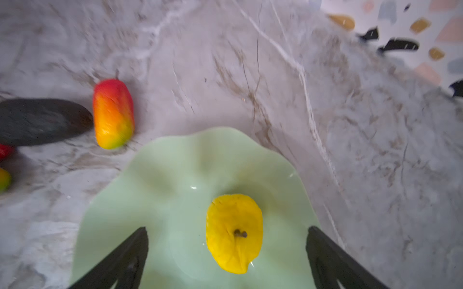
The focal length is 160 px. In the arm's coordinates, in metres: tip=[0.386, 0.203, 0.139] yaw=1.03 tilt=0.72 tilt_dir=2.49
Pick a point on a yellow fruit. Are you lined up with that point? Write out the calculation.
Yellow fruit: at (234, 219)
Going straight down, the gripper lands at: (220, 216)
Offset right in the image ~ 0.012 m
Offset up in the image ~ -0.002 m
Image right, in the arm's axes = (cos(yaw), sin(yaw)) = (cos(1.03), sin(1.03)) = (0.515, 0.857)
Image up, in the arm's axes = (-sin(yaw), cos(yaw)) = (-0.857, 0.515)
Move = offset right * image right + offset up * image up = 0.012 * (0.515, 0.857) + (-0.002) * (-0.857, 0.515) = (0.008, 0.009) m
Target = tip + move = (0.386, 0.203) + (0.008, 0.009) = (0.394, 0.212) m
Distance to move = sqrt(0.008**2 + 0.009**2) = 0.012 m
Lined up (within 0.02 m)? 0.012 < 0.02, so yes
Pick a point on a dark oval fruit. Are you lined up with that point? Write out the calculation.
Dark oval fruit: at (36, 121)
Going straight down, the gripper lands at: (220, 216)
Offset right in the image ~ -0.193 m
Offset up in the image ~ 0.088 m
Image right, in the arm's axes = (cos(yaw), sin(yaw)) = (cos(1.03), sin(1.03)) = (0.515, 0.857)
Image up, in the arm's axes = (-sin(yaw), cos(yaw)) = (-0.857, 0.515)
Move = offset right * image right + offset up * image up = -0.193 * (0.515, 0.857) + 0.088 * (-0.857, 0.515) = (-0.175, -0.120) m
Target = tip + move = (0.386, 0.203) + (-0.175, -0.120) = (0.211, 0.083) m
Distance to move = sqrt((-0.175)**2 + (-0.120)**2) = 0.212 m
Lined up (within 0.02 m)? 0.212 >= 0.02, so no
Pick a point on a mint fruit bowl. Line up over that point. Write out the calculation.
Mint fruit bowl: at (182, 171)
Going straight down, the gripper lands at: (220, 216)
Offset right in the image ~ -0.043 m
Offset up in the image ~ 0.042 m
Image right, in the arm's axes = (cos(yaw), sin(yaw)) = (cos(1.03), sin(1.03)) = (0.515, 0.857)
Image up, in the arm's axes = (-sin(yaw), cos(yaw)) = (-0.857, 0.515)
Move = offset right * image right + offset up * image up = -0.043 * (0.515, 0.857) + 0.042 * (-0.857, 0.515) = (-0.058, -0.015) m
Target = tip + move = (0.386, 0.203) + (-0.058, -0.015) = (0.328, 0.188) m
Distance to move = sqrt((-0.058)**2 + (-0.015)**2) = 0.060 m
Lined up already (within 0.02 m)? 0.060 >= 0.02, so no
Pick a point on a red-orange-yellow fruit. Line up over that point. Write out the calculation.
Red-orange-yellow fruit: at (113, 103)
Going straight down, the gripper lands at: (220, 216)
Offset right in the image ~ -0.125 m
Offset up in the image ~ 0.114 m
Image right, in the arm's axes = (cos(yaw), sin(yaw)) = (cos(1.03), sin(1.03)) = (0.515, 0.857)
Image up, in the arm's axes = (-sin(yaw), cos(yaw)) = (-0.857, 0.515)
Move = offset right * image right + offset up * image up = -0.125 * (0.515, 0.857) + 0.114 * (-0.857, 0.515) = (-0.162, -0.048) m
Target = tip + move = (0.386, 0.203) + (-0.162, -0.048) = (0.224, 0.155) m
Distance to move = sqrt((-0.162)**2 + (-0.048)**2) = 0.169 m
Lined up already (within 0.02 m)? 0.169 >= 0.02, so no
